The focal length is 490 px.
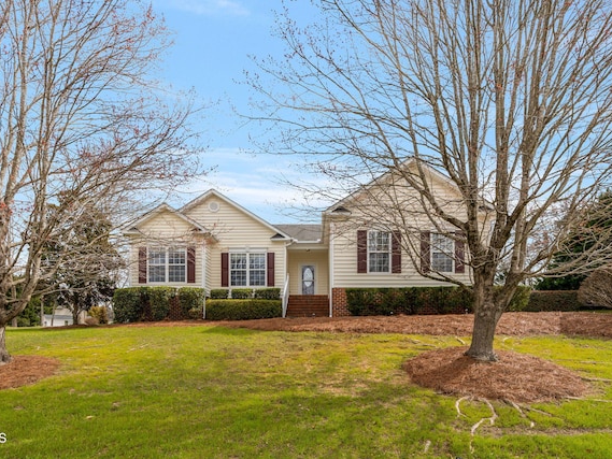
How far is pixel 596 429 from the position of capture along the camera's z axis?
6.22 metres

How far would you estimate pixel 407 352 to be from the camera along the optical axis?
33.9 ft

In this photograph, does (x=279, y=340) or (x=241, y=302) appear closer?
(x=279, y=340)

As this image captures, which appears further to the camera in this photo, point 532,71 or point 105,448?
point 532,71

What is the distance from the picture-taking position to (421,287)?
17.0 meters

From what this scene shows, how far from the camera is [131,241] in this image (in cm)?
1065

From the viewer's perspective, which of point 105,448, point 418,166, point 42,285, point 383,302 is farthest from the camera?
point 383,302

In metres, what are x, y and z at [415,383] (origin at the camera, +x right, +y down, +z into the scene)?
(1.83, 2.57, 8.08)

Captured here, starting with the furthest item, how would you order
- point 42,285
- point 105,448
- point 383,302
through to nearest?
point 383,302, point 42,285, point 105,448

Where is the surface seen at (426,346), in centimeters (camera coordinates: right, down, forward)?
(271, 264, 1087)

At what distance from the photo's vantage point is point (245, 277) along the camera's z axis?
20.8m

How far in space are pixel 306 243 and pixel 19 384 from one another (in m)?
14.7

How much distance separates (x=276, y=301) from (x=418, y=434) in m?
12.4

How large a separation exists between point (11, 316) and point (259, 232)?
40.4 feet

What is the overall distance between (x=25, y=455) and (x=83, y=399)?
1.83 meters

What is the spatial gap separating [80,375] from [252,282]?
12050mm

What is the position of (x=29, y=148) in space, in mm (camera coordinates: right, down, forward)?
(-5247, -1531, 9321)

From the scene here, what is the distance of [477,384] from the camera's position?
25.1 ft

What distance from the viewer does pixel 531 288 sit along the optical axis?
17.0 metres

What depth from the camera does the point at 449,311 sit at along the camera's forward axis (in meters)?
16.9

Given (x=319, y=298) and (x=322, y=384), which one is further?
(x=319, y=298)

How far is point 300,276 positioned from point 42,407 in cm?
1629

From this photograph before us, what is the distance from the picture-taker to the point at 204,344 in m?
11.5
